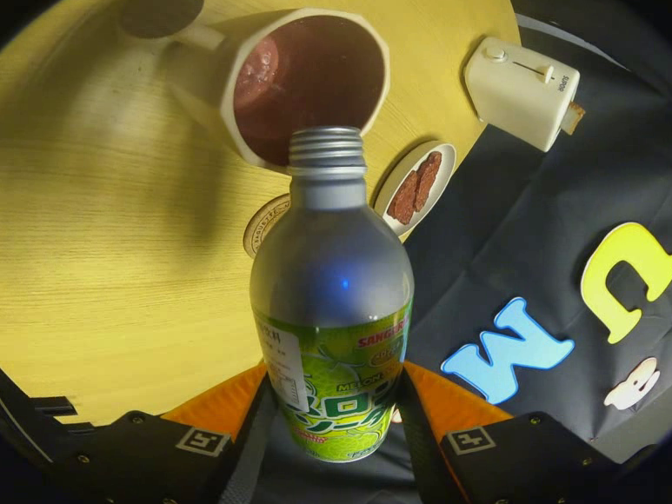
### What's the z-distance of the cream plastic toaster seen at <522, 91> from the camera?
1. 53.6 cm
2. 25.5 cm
2

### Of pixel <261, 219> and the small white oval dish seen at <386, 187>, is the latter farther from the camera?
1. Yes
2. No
1

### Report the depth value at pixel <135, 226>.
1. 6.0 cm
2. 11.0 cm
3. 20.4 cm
3

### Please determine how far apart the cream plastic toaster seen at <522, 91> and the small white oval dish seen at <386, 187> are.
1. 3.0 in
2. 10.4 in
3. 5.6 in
2

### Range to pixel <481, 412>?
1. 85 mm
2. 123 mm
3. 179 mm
1

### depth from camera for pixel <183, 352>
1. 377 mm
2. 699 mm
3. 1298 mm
1

